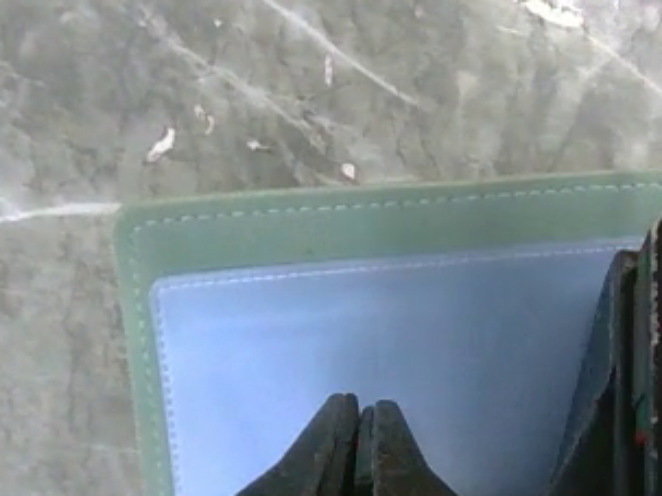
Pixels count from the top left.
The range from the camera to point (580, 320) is 6.6 inches.
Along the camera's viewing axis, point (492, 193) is 6.3 inches out.
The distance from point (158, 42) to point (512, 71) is 2.5 inches.
